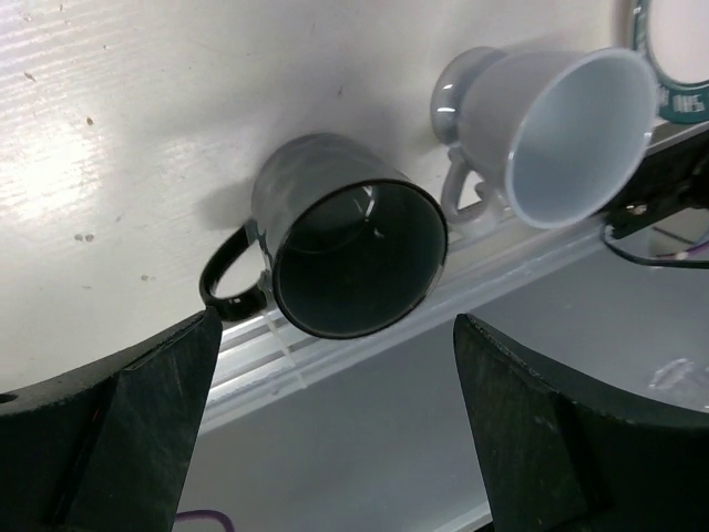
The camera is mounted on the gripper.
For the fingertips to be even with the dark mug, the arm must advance 113 mm.
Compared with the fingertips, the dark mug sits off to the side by 3 mm right.
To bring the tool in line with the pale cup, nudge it right.
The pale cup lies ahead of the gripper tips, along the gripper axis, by 136 mm.
